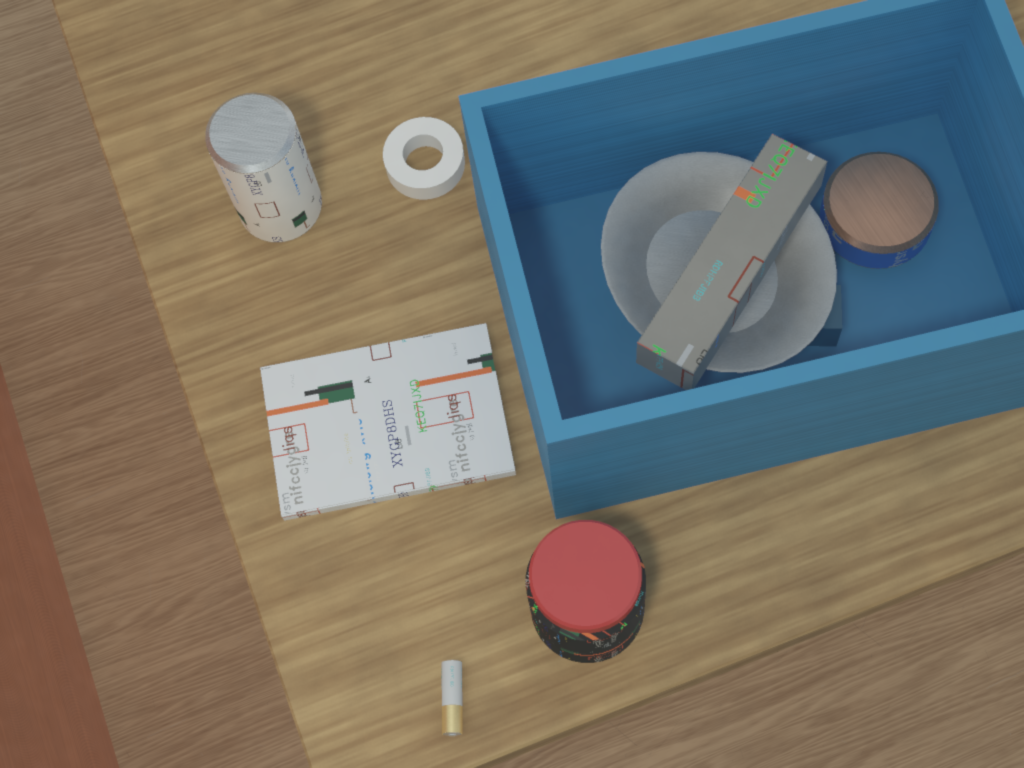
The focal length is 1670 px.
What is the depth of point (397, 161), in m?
1.301
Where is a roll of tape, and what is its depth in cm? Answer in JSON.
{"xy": [415, 139], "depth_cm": 131.2}
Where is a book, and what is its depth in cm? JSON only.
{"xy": [386, 422], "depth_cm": 123.2}
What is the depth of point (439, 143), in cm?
130.9
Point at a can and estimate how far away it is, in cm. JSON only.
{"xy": [879, 209], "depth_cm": 124.1}
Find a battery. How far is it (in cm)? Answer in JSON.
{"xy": [452, 698], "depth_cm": 115.3}
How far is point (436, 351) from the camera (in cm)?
125.0
